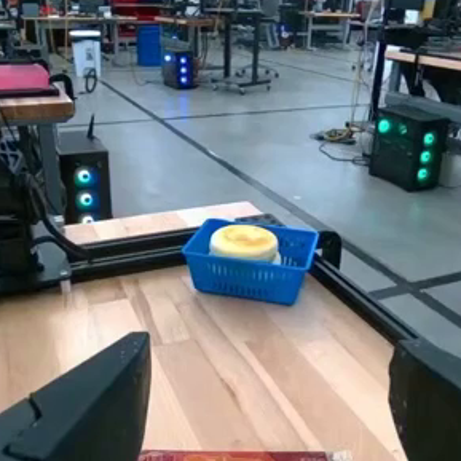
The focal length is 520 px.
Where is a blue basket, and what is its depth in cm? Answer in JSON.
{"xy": [257, 279], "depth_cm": 61.9}
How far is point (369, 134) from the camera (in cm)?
443.3
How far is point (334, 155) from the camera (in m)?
4.197
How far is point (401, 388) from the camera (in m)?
0.098
